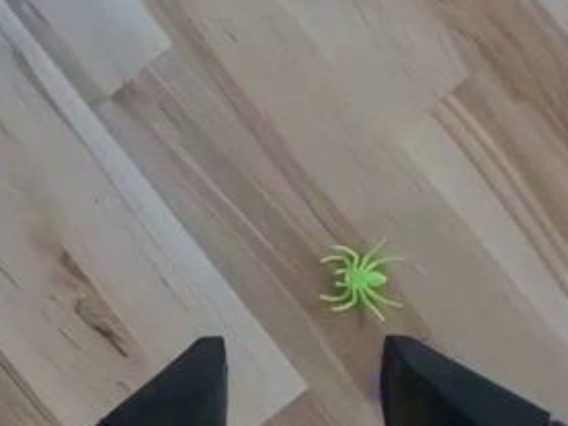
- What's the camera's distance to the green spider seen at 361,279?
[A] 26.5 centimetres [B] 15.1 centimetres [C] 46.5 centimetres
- A
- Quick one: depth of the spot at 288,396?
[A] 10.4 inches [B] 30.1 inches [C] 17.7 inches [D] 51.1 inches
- A
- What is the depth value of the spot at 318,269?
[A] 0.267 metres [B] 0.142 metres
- A
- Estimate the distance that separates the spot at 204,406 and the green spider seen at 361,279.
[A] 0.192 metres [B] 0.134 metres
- A
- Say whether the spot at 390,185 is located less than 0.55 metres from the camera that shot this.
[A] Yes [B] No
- A
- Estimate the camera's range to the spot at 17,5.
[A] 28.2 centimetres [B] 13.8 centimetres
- A
